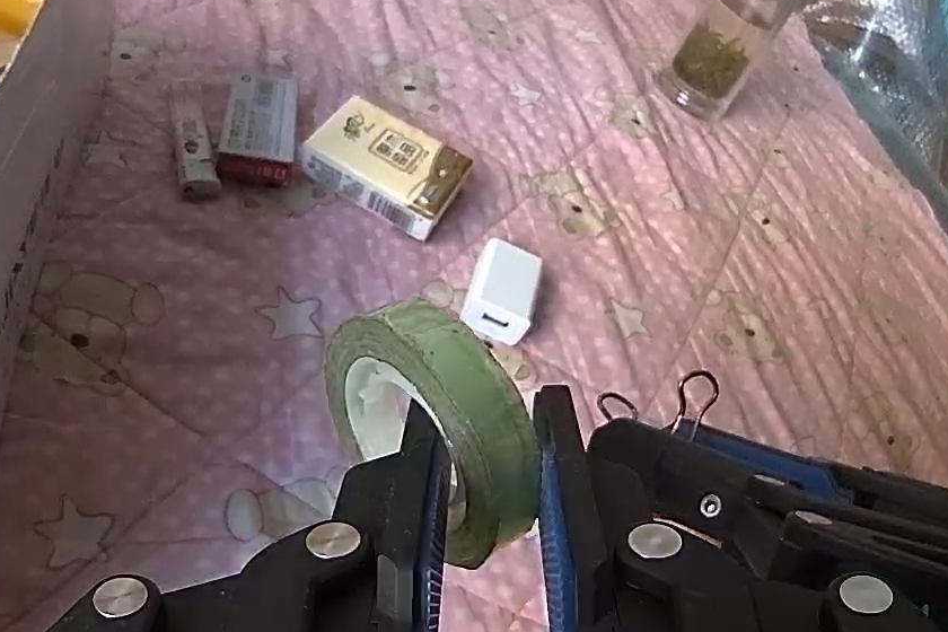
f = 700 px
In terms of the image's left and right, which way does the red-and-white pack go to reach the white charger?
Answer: right
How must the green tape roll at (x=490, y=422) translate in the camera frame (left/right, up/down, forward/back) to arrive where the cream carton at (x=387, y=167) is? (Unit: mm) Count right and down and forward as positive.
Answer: [-48, -58, +232]
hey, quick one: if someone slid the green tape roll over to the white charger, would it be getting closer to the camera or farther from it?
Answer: farther
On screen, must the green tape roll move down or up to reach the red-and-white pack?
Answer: up
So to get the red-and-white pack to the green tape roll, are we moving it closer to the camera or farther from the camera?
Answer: closer
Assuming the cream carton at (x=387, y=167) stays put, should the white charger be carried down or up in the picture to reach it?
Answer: up
